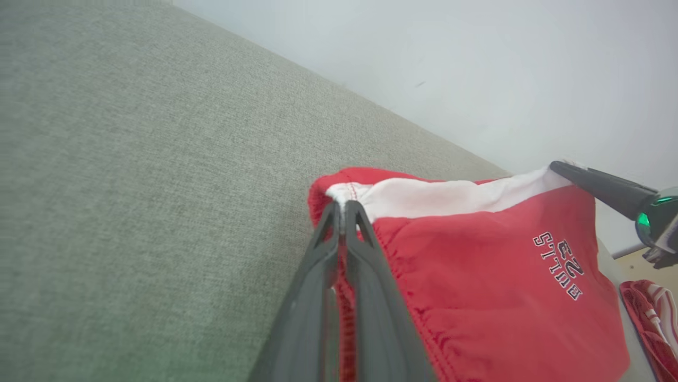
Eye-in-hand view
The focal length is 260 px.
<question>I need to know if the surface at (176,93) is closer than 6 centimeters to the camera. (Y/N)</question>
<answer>N.</answer>
